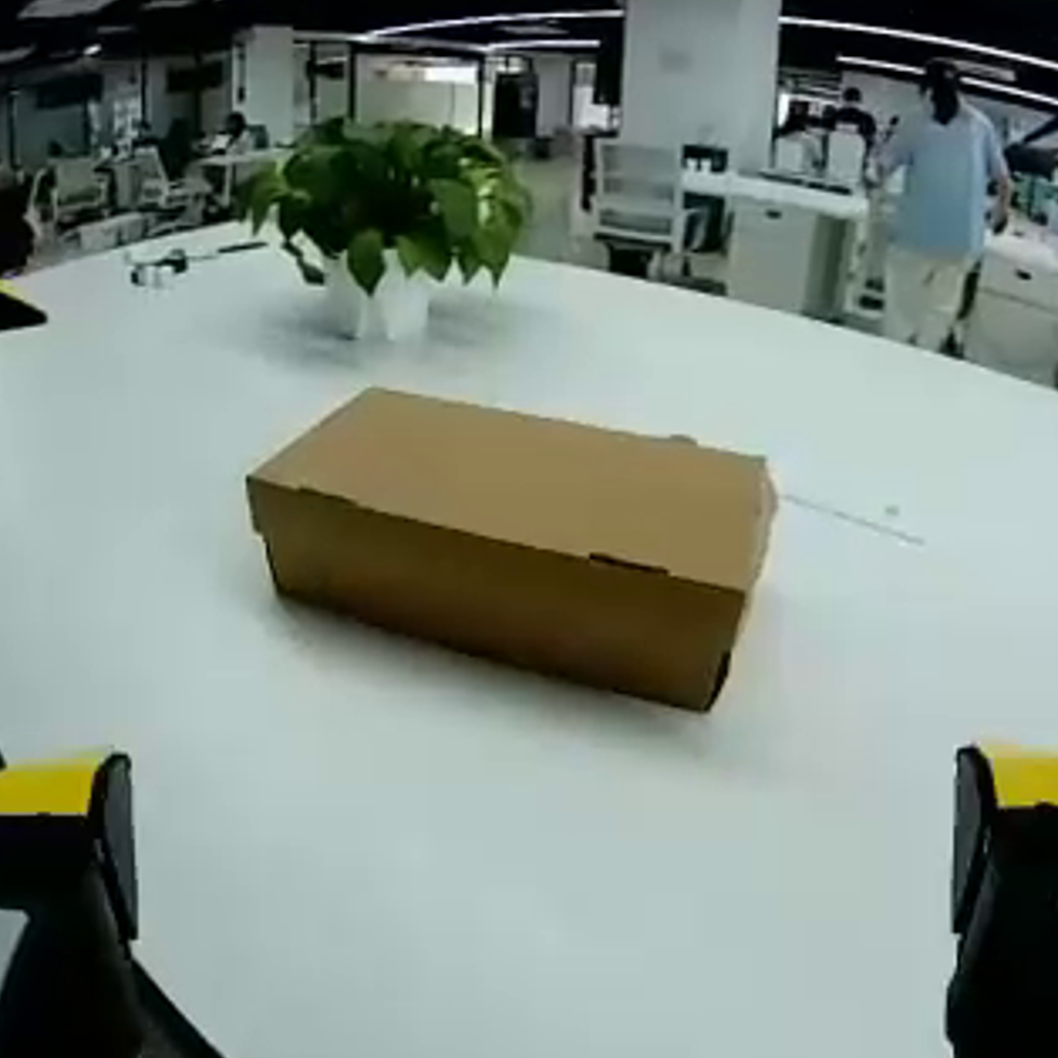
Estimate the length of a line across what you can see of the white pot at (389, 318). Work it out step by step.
Real size ≈ 13.6 cm
Edges: (328, 298), (429, 298)
Size in pixels = 429 - 328 = 101 px
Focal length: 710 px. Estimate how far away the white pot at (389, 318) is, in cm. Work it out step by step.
Depth = focal length * real size / size in pixels = 710 * 13.6 / 101 = 95.6 cm
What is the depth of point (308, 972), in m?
0.226
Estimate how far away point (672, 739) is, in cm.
35.6
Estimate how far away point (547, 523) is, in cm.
37.8
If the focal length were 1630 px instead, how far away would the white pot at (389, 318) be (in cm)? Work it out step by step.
Depth = focal length * real size / size in pixels = 1630 * 13.6 / 101 = 219.5 cm
